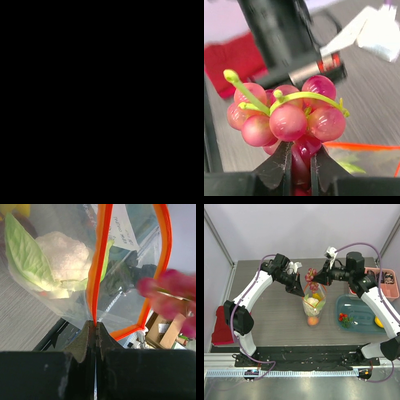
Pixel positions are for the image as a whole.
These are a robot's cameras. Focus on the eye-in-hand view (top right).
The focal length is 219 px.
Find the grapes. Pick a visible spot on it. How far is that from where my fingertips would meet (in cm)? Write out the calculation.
Where the fingertips would meet: pixel (303, 143), depth ≈ 14.9 cm
Grapes: pixel (290, 117), depth ≈ 10.9 cm
Forward = object depth - fingertip depth = 10.9 - 14.9 = -4.0 cm
Right of the fingertips ≈ -0.6 cm
Down from the fingertips ≈ -1.8 cm
Total distance = √(forward² + right² + down²) = √((-4.0)² + (-0.6)² + (-1.8)²) = 4.4 cm
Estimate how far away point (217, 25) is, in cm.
71.3
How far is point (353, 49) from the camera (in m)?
0.62
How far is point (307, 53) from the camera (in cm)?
20.0
